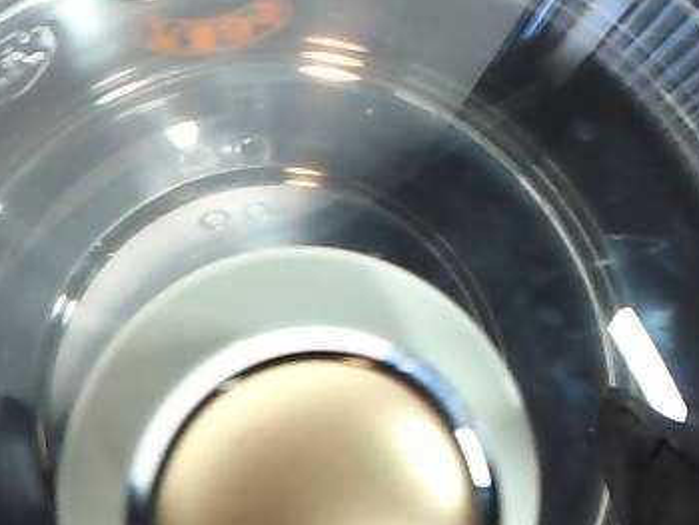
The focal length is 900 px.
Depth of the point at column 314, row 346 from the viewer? about 11.2 cm
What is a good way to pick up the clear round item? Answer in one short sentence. Grip it firmly by the round part in the middle and lift it gently, since it looks like glass.
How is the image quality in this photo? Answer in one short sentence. The photo is soft and blurry, with bright reflections on the shiny surfaces.
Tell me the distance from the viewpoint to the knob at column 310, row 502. about 10.8 cm
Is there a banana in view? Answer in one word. No
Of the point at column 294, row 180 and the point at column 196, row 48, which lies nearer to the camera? the point at column 196, row 48
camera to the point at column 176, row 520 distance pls about 10.7 cm
